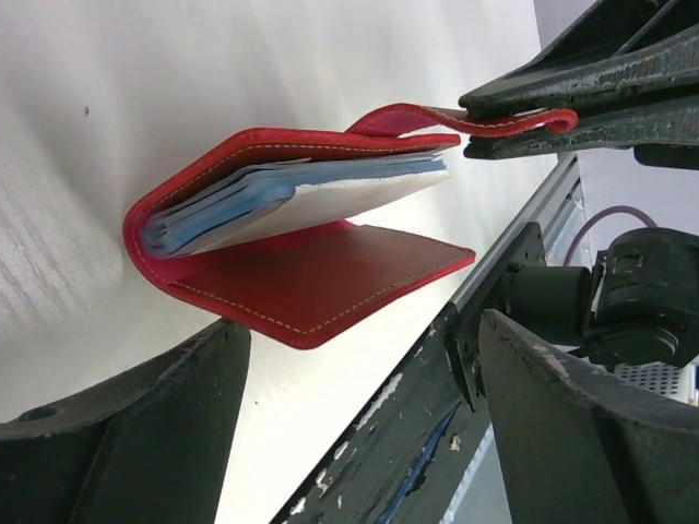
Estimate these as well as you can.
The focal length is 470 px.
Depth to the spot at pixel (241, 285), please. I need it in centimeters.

About 14.1cm.

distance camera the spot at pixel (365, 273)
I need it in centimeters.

About 14.8cm.

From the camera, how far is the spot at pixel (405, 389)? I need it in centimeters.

About 28.0cm.

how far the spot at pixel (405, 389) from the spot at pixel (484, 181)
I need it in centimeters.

About 18.4cm.

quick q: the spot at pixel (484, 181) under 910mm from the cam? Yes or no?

Yes.

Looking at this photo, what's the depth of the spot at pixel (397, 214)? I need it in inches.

About 10.9in.

